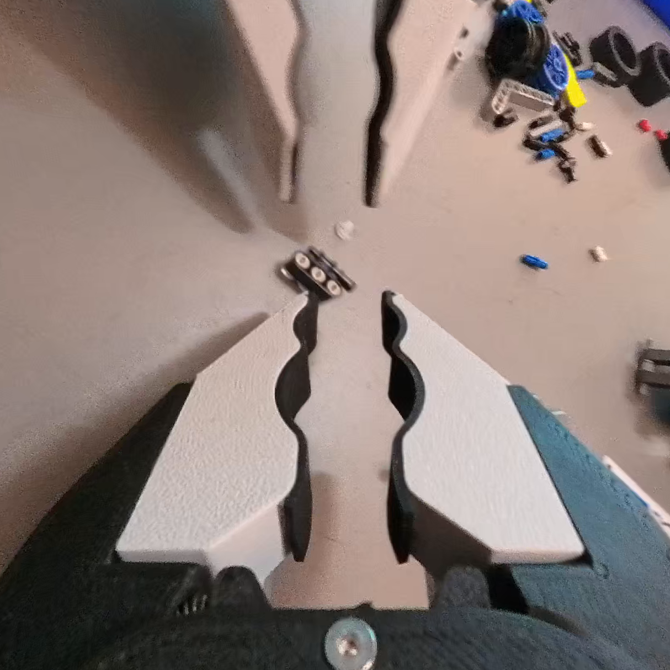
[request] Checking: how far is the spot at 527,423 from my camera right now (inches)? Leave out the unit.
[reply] 3.3
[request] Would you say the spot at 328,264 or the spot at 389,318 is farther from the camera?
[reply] spot at 328,264
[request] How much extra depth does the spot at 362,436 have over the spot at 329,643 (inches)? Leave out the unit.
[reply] 5.0
